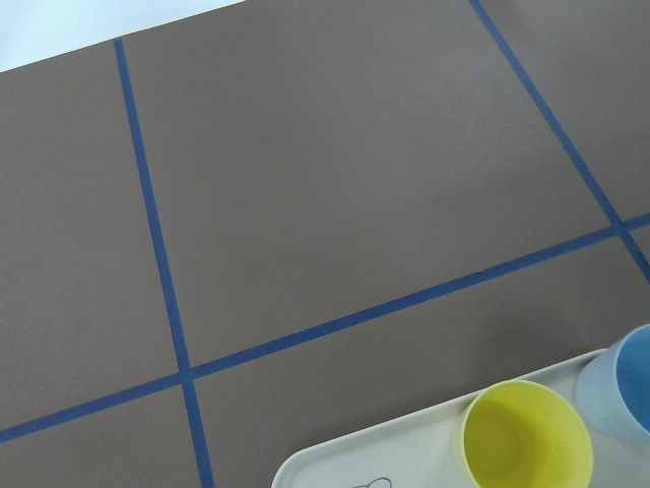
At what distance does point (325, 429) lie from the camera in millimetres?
371

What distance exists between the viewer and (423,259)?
41.9 cm

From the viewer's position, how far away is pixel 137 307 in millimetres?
418

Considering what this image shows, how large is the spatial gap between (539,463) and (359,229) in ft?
0.760

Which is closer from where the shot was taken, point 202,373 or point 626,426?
point 626,426

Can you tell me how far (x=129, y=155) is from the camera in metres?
0.480

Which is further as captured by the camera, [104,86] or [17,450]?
[104,86]

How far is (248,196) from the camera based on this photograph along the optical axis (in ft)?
1.490

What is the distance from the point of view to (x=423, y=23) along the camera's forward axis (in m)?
0.524

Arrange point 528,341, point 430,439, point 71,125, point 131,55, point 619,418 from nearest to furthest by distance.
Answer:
point 619,418 < point 430,439 < point 528,341 < point 71,125 < point 131,55

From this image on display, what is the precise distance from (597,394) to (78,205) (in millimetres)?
473

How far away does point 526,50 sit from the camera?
0.501 meters

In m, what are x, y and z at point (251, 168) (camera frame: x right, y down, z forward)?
(-0.073, -0.077, 0.466)

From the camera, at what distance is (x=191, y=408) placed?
38.3 centimetres

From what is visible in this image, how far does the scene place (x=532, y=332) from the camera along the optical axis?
0.390m

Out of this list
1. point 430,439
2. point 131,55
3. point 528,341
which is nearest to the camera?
point 430,439

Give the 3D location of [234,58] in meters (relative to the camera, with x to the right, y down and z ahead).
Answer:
(-0.101, -0.207, 0.521)

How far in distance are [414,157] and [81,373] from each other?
14.06 inches

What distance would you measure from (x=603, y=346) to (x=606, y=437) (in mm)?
70

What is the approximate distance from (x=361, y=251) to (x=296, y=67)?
0.225 metres

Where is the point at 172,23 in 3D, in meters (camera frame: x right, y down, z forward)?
(-0.177, -0.258, 0.546)

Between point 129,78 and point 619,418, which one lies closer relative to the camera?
point 619,418

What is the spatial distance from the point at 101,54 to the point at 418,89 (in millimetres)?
359
